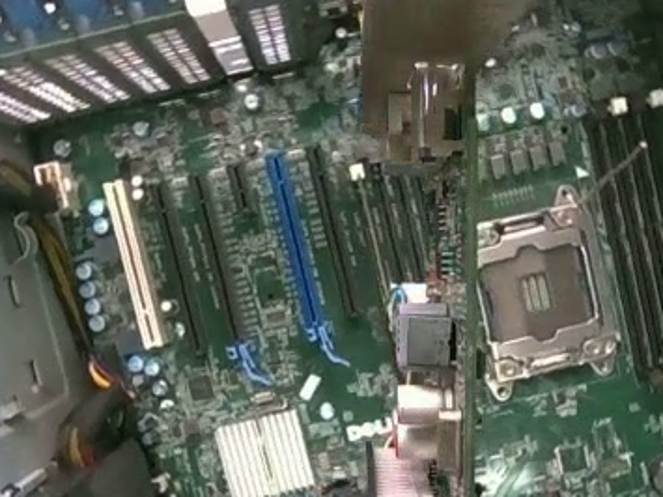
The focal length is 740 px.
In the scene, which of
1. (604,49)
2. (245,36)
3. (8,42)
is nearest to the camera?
(8,42)

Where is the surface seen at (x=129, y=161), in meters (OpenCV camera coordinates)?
(-0.103, -0.044, 0.384)

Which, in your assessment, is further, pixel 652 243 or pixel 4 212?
pixel 652 243

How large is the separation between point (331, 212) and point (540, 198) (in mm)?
109

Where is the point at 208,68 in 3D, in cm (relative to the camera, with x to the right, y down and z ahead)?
(-5.8, -8.5, 35.7)

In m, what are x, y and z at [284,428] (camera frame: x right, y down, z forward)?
(-0.024, 0.093, 0.376)

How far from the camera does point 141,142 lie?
38.5 centimetres

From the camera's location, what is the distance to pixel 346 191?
1.254 feet

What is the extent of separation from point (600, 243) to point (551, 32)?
0.368 feet

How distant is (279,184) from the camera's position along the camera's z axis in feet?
1.229

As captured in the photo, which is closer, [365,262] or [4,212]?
[4,212]

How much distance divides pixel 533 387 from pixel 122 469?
8.22 inches

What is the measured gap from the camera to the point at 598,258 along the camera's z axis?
0.380m

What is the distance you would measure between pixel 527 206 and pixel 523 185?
0.036ft

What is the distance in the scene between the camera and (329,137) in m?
0.383

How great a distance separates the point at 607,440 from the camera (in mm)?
380

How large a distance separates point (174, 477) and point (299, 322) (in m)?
0.105

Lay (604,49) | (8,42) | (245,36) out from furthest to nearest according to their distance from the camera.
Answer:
1. (604,49)
2. (245,36)
3. (8,42)

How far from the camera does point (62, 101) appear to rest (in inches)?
13.87

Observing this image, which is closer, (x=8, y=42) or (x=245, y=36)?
(x=8, y=42)

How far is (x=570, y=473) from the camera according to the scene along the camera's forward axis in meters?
0.380

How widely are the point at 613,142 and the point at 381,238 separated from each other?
5.11 inches

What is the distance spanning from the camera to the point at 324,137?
383 mm
